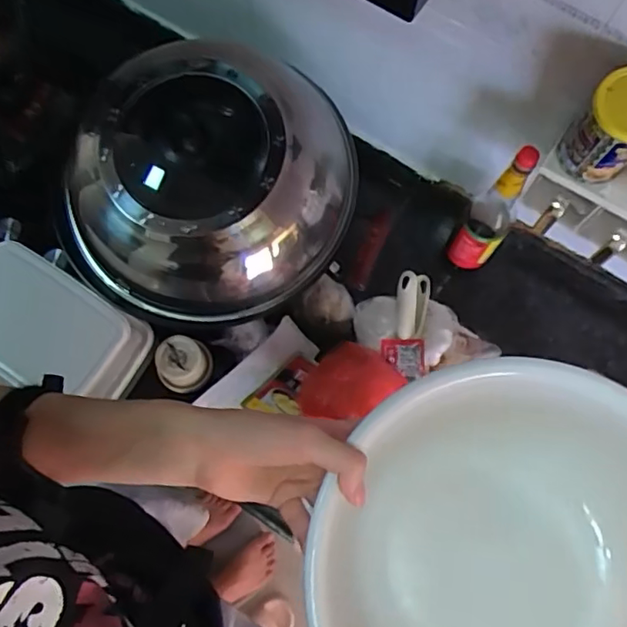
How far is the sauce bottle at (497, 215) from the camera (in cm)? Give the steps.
Opposite edges: (530, 145), (462, 269)
Physical span: about 19.1 cm
Span in pixels = sqrt((530 - 462)^2 + (269 - 145)^2) = 141 px
Focal length: about 580 px
Depth = focal length * physical span / span in pixels = 580 * 19.1 / 141 = 78.6 cm
